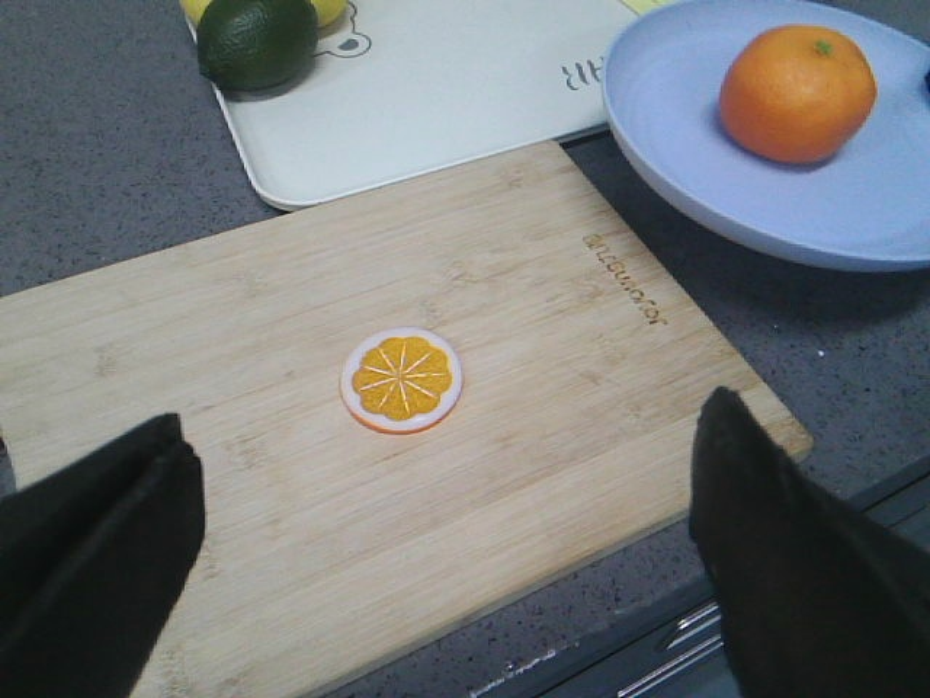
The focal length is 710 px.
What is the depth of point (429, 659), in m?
0.269
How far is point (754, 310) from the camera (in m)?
0.383
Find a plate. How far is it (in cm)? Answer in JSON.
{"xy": [853, 211], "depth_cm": 40.4}
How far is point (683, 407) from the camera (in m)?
0.330
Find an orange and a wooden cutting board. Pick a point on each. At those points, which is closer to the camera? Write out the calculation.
Orange: pixel (799, 90), depth ≈ 37.7 cm
Wooden cutting board: pixel (356, 544), depth ≈ 28.6 cm
Compare the depths: 28.6 < 37.7
Closer: wooden cutting board
